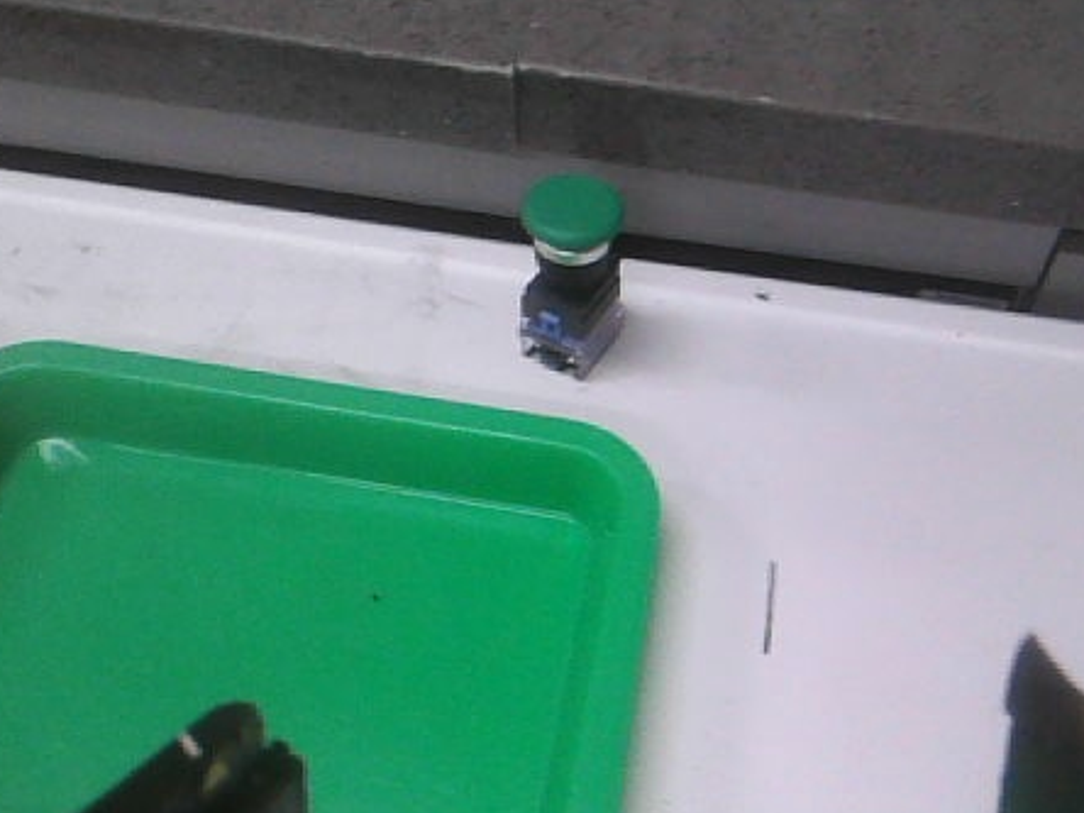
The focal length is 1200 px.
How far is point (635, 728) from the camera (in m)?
0.397
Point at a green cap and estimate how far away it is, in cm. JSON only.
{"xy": [570, 213], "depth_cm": 44.1}
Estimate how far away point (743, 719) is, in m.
0.402
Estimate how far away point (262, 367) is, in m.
0.485
